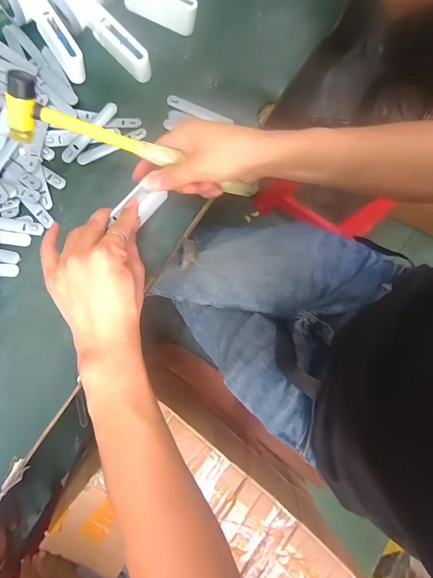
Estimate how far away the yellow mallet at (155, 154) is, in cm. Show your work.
Edge pixels: (6, 75), (250, 196)
True size ≈ 28.7 cm
Size in the image = √((250 − 6)² + (196 − 75)²) = 272 px
Focal length ≈ 300 px
Distance from the camera = focal length × true size ÷ size in the image = 300 × 28.7 ÷ 272 = 31.7 cm
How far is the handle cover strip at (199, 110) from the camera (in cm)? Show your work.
Edge pixels: (168, 96), (232, 123)
True size ≈ 9.2 cm
Size in the image = √((232 − 168)² + (123 − 96)²) = 69 px
Distance from the camera = focal length × true size ÷ size in the image = 300 × 9.2 ÷ 69 = 40.0 cm
